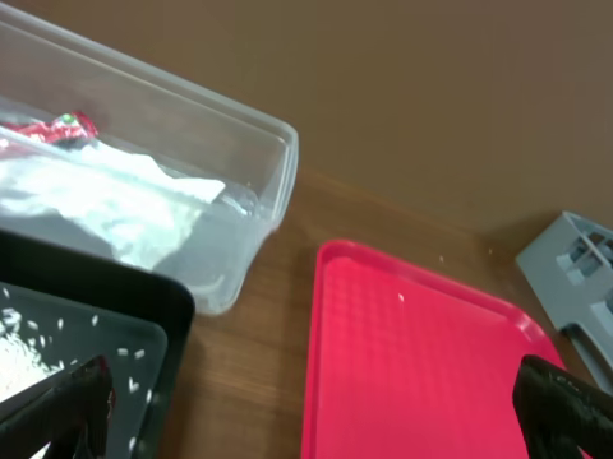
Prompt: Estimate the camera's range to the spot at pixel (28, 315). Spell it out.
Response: Twenty-seven centimetres.

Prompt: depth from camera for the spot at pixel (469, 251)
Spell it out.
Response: Sixty centimetres.

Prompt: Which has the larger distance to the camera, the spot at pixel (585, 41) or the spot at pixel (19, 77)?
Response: The spot at pixel (585, 41).

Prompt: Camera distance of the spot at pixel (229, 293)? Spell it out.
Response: Thirty-four centimetres.

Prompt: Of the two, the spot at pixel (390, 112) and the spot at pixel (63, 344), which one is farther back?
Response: The spot at pixel (390, 112).

